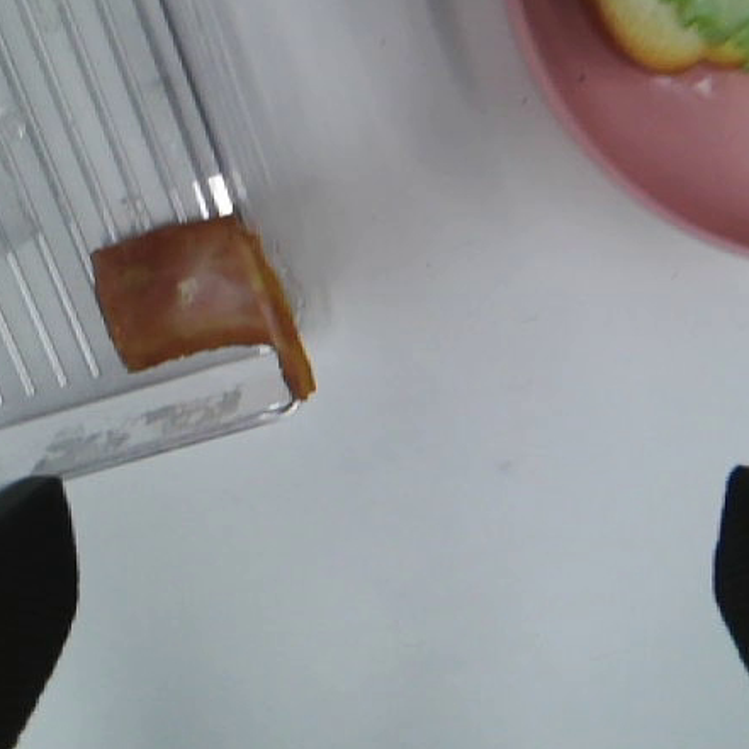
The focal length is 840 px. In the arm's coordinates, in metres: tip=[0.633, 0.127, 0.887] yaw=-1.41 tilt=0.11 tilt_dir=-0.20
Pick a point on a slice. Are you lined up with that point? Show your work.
Slice: pixel (185, 289)
Where the gripper would land: (369, 281)
Offset right in the picture ≈ -0.059 m
Offset up in the picture ≈ -0.002 m
Picture right, in the arm's axes = (cos(yaw), sin(yaw)) = (cos(-1.41), sin(-1.41)) = (0.160, -0.987)
Picture up, in the arm's axes = (-sin(yaw), cos(yaw)) = (0.987, 0.160)
Move = offset right × picture right + offset up × picture up = -0.059 × (0.160, -0.987) + (-0.002) × (0.987, 0.160) = (-0.011, 0.058) m
Target = tip + move = (0.633, 0.127) + (-0.011, 0.058) = (0.622, 0.185) m
Length of the move = √((-0.011)² + 0.058²) = 0.059 m
Lined up (within 0.02 m)? 0.059 ≥ 0.02, so no
